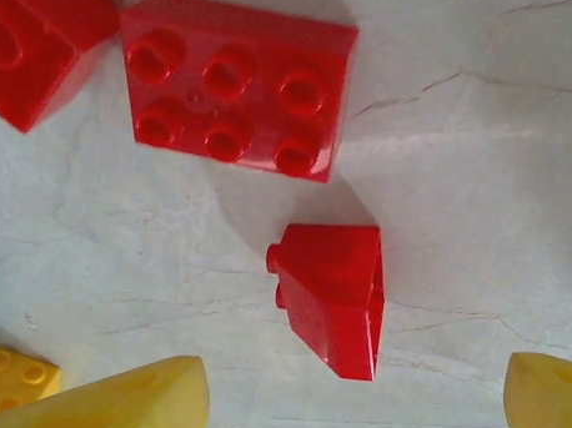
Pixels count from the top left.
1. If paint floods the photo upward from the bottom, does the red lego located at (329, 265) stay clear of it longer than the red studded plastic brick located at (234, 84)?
no
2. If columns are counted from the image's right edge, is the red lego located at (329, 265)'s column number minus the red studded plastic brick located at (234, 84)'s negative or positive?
negative
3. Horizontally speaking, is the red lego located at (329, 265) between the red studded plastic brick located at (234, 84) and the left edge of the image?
no
